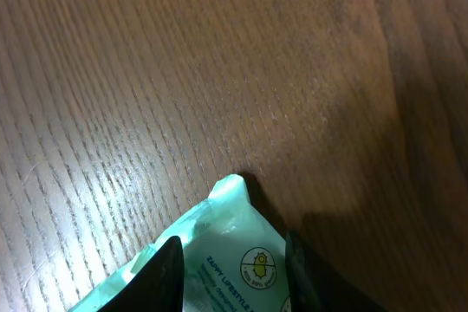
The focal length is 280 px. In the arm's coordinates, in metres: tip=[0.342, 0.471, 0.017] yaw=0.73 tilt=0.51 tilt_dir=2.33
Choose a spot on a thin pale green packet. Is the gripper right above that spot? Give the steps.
Thin pale green packet: at (234, 245)
Where the gripper would land: (226, 258)
Gap right in the image ≈ 0.003 m
Gap up in the image ≈ 0.004 m
Image right, in the arm's axes = (cos(yaw), sin(yaw)) = (cos(0.73), sin(0.73)) = (0.745, 0.667)
Image up, in the arm's axes = (-sin(yaw), cos(yaw)) = (-0.667, 0.745)
Move = gap right × image right + gap up × image up = 0.003 × (0.745, 0.667) + 0.004 × (-0.667, 0.745) = (0.000, 0.005) m
Target = tip + move = (0.342, 0.471) + (0.000, 0.005) = (0.342, 0.476) m
Distance to move = √(0.000² + 0.005²) = 0.005 m
Lined up (within 0.02 m)? 0.005 < 0.02, so yes
